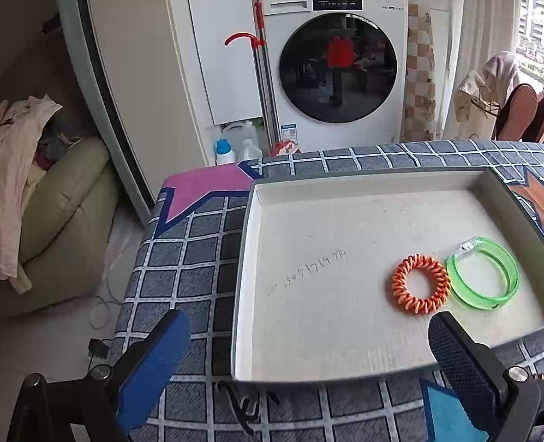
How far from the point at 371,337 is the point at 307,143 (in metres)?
1.158

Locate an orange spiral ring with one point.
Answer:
(421,284)

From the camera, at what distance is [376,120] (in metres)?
1.176

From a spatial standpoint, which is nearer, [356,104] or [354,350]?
[354,350]

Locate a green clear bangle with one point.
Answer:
[485,273]

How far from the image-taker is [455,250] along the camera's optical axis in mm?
233

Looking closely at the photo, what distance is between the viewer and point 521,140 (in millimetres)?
650

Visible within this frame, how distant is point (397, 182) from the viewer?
29.5 cm

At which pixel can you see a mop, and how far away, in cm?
(263, 67), 84.3 cm

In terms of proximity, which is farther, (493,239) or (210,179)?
(210,179)

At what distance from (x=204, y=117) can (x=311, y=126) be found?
472 mm

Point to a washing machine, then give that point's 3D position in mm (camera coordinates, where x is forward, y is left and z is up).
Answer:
(337, 67), at (1007, -246, 621)

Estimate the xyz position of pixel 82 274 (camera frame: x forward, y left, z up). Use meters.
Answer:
(0.779, 0.634, -0.166)

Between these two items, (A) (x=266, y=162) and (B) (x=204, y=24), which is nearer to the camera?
(A) (x=266, y=162)

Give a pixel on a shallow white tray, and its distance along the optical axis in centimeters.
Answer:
(332, 344), 19.5 centimeters

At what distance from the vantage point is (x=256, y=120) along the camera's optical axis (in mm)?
1207

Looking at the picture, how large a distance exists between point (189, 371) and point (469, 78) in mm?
1104

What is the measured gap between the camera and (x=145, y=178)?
99.1 centimetres

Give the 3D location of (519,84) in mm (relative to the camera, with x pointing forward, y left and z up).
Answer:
(532, -718, 426)

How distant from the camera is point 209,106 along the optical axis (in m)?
1.135

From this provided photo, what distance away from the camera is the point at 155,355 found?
0.267 ft

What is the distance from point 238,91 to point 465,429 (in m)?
1.234
